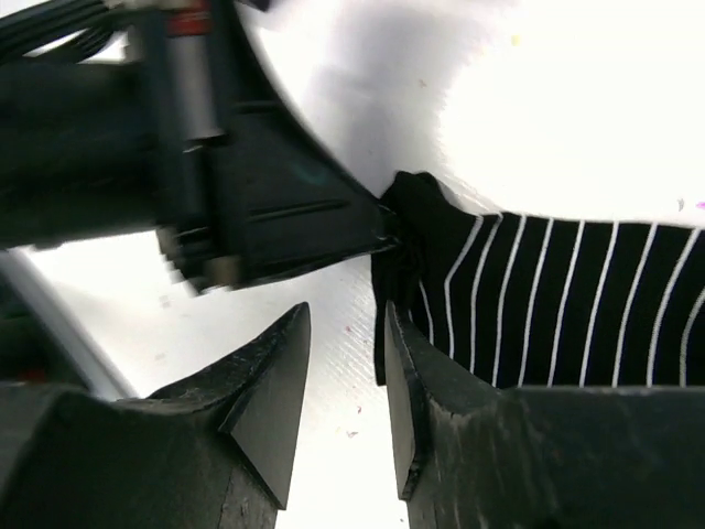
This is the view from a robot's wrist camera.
the depth at the surface at (x=383, y=32)?
A. 21.3 cm
B. 34.5 cm
A.
Where along the depth axis is the surface at (x=95, y=273), counting from the camera?
A. 54.2 cm
B. 22.2 cm
C. 34.7 cm
C.
Can you tell how far the surface at (x=46, y=501) is from the camera?
A. 3.4 cm
B. 5.6 cm
A.
Checking: how far is the surface at (x=407, y=385) from my camera right now?
A. 2.2 cm
B. 17.0 cm
C. 8.6 cm
D. 4.4 cm
C.
Depth to the surface at (x=472, y=19), please.
A. 19.1 cm
B. 35.7 cm
A.
i need the depth for the surface at (x=391, y=194)
A. 12.4 cm
B. 20.8 cm
C. 35.0 cm
D. 7.4 cm
B.
Please tell me the depth of the surface at (x=74, y=298) as seen from the camera.
A. 22.5 cm
B. 36.5 cm
C. 13.9 cm
B.
